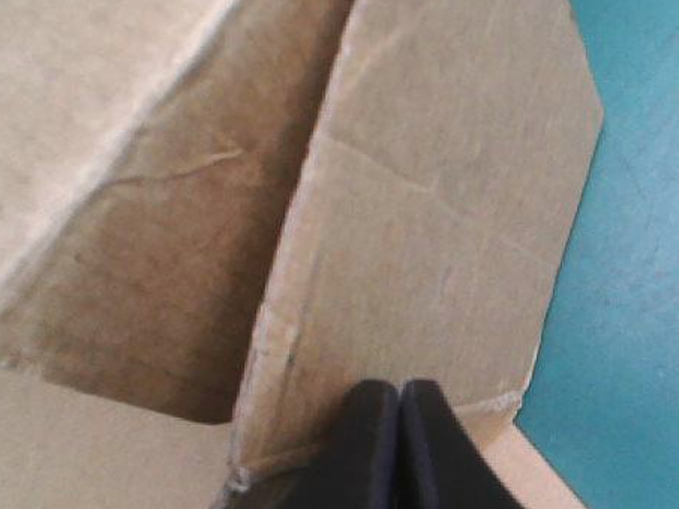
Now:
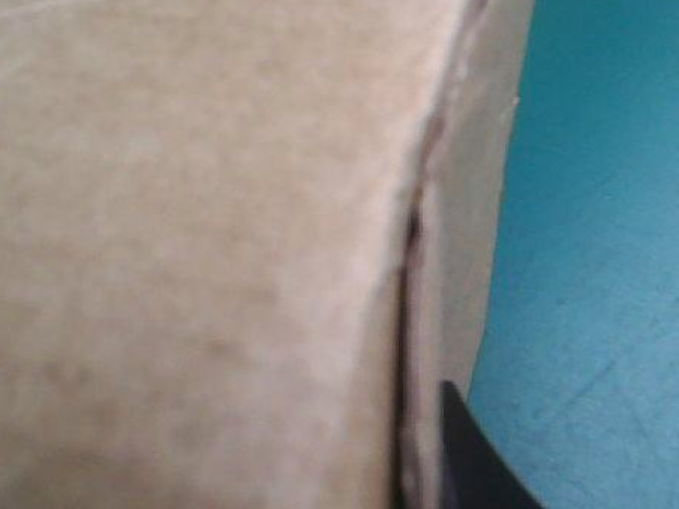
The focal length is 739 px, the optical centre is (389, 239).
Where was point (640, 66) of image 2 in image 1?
out of view
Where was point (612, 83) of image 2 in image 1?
out of view
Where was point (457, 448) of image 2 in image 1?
on the gripper
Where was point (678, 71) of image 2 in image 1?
out of view
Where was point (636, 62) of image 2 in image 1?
out of view
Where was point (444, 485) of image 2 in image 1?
on the gripper
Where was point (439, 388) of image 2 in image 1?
on the gripper
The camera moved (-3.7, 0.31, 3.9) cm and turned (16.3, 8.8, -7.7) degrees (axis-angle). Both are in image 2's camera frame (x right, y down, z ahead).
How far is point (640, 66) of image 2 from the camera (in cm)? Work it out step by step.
In image 1: out of view, so can't triangulate
Estimated depth ≈ 28.1 cm
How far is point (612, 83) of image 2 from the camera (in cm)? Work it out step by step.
In image 1: out of view, so can't triangulate
Estimated depth ≈ 27.9 cm
